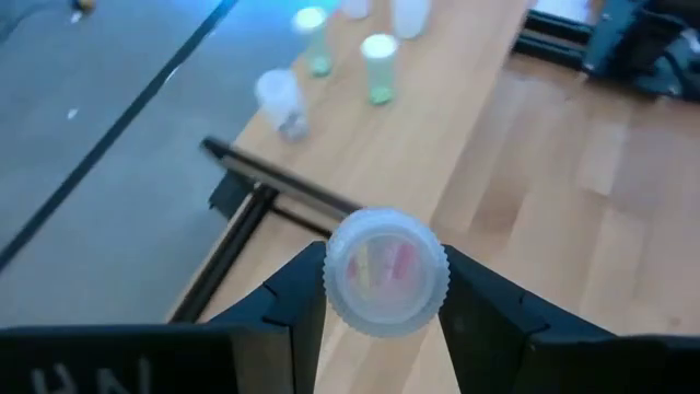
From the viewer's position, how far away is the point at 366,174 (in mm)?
311

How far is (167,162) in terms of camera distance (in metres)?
1.515

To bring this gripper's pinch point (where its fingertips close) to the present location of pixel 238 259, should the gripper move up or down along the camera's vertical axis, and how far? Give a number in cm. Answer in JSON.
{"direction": "down", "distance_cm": 5.5}

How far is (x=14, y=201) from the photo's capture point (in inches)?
58.81

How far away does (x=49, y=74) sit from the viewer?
70.31 inches

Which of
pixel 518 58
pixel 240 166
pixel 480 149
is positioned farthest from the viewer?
pixel 518 58

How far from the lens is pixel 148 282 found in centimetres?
130.4

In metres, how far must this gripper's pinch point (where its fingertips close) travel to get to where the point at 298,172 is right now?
0.221

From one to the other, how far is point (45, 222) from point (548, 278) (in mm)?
1822

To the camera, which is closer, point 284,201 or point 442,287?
point 442,287

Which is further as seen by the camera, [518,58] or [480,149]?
[518,58]

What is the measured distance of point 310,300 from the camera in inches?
2.75

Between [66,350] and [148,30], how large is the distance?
7.609 feet

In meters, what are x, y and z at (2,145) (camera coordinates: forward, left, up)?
(1.622, 1.623, 0.256)

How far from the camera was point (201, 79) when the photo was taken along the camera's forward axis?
1.697 metres

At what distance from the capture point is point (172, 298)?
4.177 ft

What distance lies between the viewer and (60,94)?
1.728 m

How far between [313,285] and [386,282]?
21 millimetres

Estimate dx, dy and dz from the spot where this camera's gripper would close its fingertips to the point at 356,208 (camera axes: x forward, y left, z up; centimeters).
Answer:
(15.0, 0.8, 1.3)

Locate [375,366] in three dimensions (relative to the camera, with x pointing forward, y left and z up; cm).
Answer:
(38.0, -2.4, -17.9)

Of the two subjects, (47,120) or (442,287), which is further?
(47,120)

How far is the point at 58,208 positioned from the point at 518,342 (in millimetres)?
1891

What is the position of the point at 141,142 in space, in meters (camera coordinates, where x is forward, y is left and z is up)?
(1.570, 0.947, 0.257)

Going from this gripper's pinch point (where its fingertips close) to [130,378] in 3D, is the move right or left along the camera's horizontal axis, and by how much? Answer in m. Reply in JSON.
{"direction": "left", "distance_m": 0.033}

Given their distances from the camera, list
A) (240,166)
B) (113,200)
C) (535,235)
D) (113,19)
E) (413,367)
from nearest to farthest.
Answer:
(240,166) → (413,367) → (535,235) → (113,200) → (113,19)

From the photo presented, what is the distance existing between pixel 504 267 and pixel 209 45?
1.865 metres

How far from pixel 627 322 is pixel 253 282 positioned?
0.421 m
